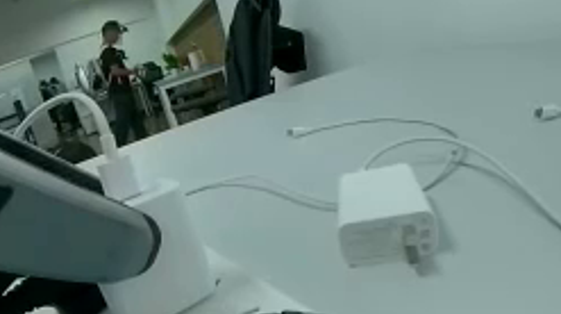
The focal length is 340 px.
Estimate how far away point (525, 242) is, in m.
0.16
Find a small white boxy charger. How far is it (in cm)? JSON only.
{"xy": [387, 217], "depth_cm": 17.1}
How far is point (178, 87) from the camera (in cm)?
403.4
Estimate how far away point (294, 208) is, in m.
0.27
